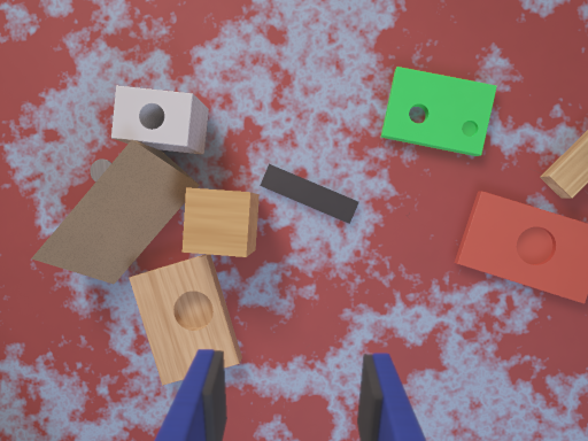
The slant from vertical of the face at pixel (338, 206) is 90°.
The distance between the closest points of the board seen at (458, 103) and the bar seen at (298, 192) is 2.4 in.
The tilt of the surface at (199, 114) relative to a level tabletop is 90°.
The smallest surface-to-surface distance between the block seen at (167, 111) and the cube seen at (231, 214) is 1.3 in.
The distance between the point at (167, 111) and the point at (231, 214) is 3.8 in.
